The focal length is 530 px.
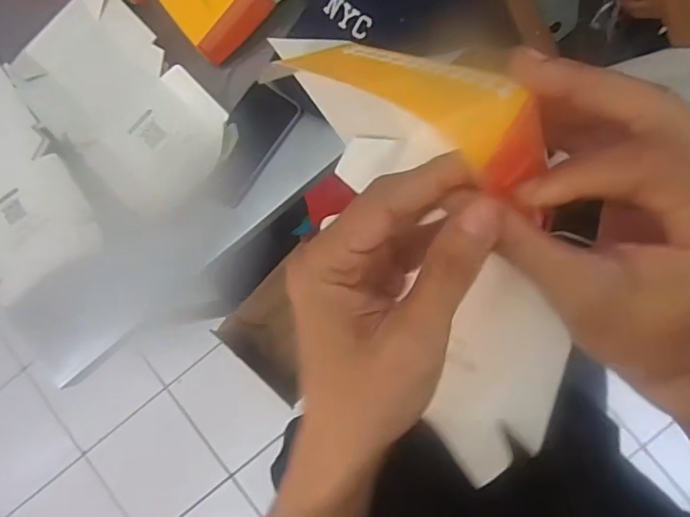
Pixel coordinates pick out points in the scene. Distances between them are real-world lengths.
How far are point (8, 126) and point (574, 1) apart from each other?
0.89 metres

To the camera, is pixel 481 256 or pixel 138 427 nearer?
pixel 481 256

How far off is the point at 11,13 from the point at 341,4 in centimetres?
45.3

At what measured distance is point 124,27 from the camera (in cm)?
65.4

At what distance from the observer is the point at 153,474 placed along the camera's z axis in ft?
4.82

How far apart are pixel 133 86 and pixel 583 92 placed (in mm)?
595

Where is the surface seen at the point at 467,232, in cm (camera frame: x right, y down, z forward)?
(4.7, -1.1, 20.9)

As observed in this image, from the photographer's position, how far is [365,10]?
601mm

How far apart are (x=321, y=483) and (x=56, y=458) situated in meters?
1.72

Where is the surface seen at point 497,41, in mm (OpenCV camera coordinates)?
(190, -277, 673)

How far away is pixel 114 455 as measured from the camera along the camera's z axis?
1442mm

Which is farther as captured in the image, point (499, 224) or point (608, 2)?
point (608, 2)

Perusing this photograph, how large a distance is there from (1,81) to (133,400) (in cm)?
96.9

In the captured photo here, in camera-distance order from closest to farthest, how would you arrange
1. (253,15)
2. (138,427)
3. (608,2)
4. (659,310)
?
(659,310) < (253,15) < (608,2) < (138,427)

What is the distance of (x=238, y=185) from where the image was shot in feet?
2.12

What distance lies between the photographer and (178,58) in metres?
0.64

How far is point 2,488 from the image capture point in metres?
1.51

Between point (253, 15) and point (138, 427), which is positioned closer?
point (253, 15)

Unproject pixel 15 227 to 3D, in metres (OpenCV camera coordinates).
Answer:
(-0.428, -0.041, 0.664)

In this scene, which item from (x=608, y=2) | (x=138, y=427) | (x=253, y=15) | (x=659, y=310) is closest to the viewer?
(x=659, y=310)

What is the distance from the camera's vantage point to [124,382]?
54.81 inches

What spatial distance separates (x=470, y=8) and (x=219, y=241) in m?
0.43

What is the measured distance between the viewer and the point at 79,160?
651 millimetres
